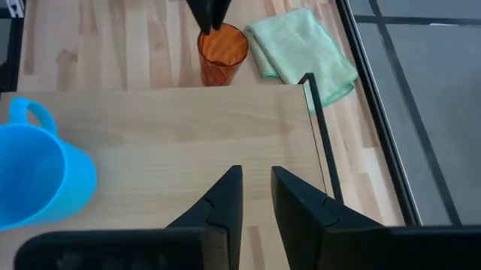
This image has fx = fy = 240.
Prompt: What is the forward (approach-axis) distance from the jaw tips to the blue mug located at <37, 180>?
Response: 0.14 m

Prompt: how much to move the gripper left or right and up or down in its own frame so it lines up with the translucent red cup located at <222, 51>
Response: Left by 0.05 m; up by 0.04 m

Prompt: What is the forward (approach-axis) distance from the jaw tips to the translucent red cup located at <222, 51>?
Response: 0.40 m

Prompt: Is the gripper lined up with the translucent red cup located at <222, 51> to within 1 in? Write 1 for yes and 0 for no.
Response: 0

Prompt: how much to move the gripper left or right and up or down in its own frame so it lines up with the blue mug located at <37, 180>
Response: Left by 0.24 m; down by 0.09 m

